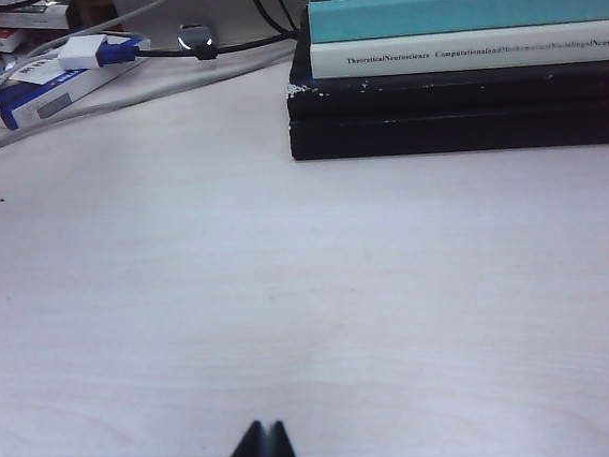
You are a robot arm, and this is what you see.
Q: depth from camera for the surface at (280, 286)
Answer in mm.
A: ~280 mm
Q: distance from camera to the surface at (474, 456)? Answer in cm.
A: ~19.4 cm
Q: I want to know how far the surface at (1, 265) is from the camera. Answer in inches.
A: ~12.7 in
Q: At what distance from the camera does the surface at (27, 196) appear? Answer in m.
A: ~0.384 m
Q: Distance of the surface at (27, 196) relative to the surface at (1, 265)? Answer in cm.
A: ~8.1 cm
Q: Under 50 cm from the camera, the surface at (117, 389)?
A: yes
